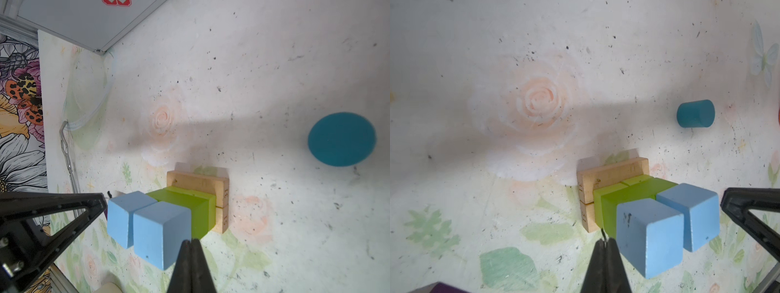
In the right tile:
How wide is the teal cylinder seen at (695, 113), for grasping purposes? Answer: 1.1in
